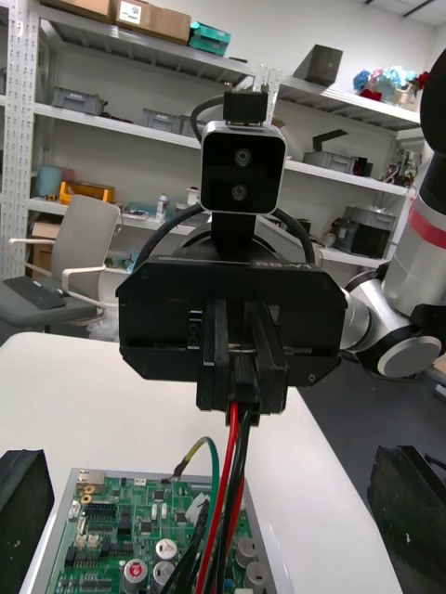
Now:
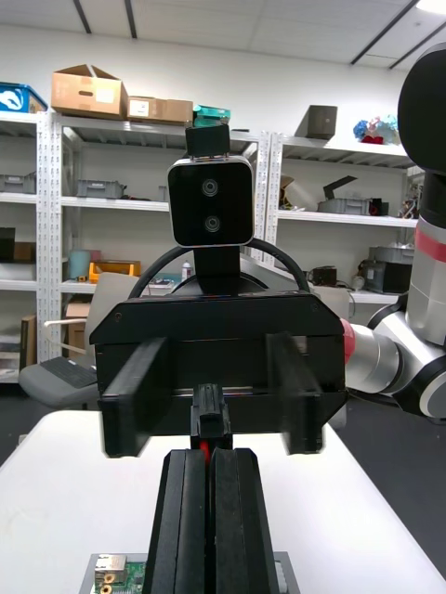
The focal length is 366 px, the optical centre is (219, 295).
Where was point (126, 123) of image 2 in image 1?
[114, 29]
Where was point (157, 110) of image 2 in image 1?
[150, 20]
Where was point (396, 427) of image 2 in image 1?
[339, 378]
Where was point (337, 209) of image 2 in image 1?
[323, 162]
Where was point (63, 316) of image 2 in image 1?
[29, 235]
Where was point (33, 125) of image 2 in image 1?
[5, 10]
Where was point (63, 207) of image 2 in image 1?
[36, 115]
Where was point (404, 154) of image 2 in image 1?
[399, 117]
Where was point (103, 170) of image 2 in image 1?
[83, 79]
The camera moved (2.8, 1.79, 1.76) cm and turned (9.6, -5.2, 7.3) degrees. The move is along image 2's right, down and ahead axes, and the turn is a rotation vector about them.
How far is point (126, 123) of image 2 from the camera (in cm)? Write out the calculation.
Same point in image 1: (114, 29)
Lens distortion: too large to triangulate
Depth by eye ≈ 243.0 cm
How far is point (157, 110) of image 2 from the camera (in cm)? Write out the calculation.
Same point in image 1: (150, 20)
Lens distortion: too large to triangulate
Depth by eye ≈ 239.1 cm
